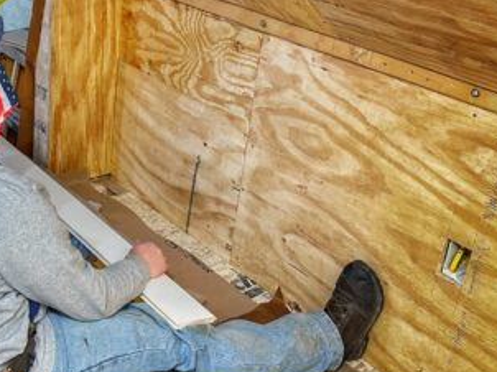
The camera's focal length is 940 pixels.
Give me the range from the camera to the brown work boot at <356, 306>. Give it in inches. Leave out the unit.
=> 88.9
